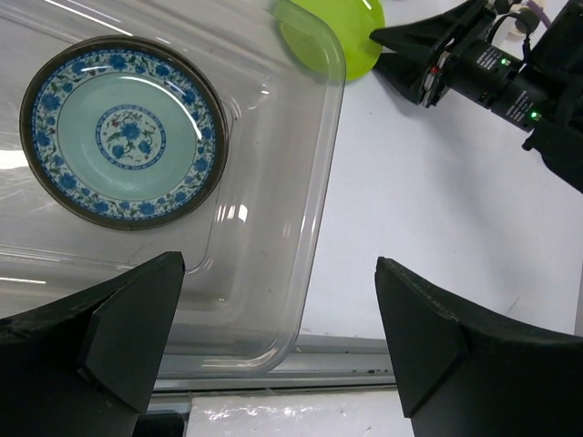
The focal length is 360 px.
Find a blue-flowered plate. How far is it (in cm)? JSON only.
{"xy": [124, 127], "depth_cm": 29.3}
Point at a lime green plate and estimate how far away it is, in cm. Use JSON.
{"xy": [351, 18], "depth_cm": 42.4}
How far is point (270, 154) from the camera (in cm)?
38.3
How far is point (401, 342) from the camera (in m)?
0.114
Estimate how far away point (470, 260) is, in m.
0.549
